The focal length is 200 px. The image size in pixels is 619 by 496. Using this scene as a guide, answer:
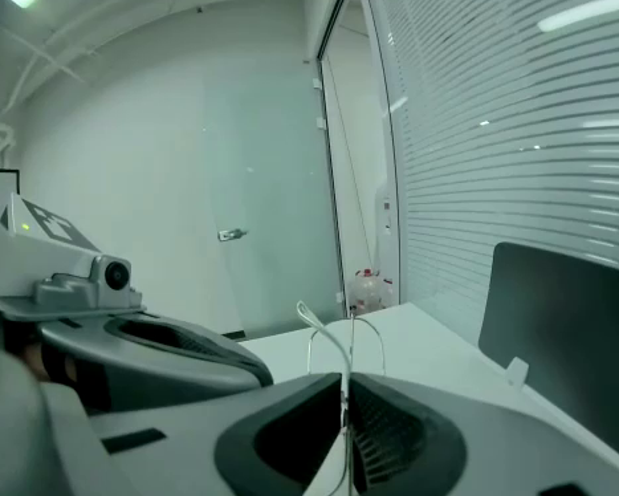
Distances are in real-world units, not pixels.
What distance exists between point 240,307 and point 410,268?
1.27m

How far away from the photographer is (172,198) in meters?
1.35

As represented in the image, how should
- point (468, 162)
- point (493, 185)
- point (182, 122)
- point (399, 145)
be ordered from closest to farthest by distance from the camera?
point (493, 185) → point (468, 162) → point (399, 145) → point (182, 122)

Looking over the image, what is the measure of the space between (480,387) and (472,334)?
13.0cm

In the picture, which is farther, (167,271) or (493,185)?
(167,271)

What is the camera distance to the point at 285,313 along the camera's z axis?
1.48 meters

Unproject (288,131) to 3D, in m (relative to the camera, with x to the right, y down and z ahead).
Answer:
(-0.164, -0.810, 1.340)

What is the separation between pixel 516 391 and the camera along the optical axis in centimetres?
16.6

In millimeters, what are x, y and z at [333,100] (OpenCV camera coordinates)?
(151, -1192, 1444)

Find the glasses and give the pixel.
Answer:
(346, 348)

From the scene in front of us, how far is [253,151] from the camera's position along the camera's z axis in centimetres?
134.0

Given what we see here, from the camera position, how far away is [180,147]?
130.9 centimetres

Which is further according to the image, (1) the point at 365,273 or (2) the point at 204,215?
(1) the point at 365,273

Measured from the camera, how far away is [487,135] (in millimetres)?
250

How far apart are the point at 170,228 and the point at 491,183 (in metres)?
1.74

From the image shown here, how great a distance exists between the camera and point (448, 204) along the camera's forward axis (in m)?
0.38

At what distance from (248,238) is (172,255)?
60.5 centimetres

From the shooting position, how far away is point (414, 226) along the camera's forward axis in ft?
1.72
